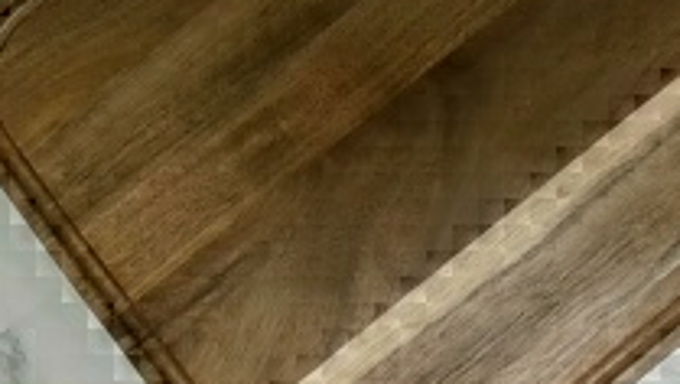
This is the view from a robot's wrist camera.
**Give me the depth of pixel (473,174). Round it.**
about 44 cm

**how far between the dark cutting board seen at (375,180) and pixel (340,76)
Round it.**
about 5 cm

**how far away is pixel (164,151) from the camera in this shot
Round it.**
about 46 cm

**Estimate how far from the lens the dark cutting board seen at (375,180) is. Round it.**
about 45 cm

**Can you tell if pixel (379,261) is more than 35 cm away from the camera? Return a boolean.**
true

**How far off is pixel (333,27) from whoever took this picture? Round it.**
about 46 cm

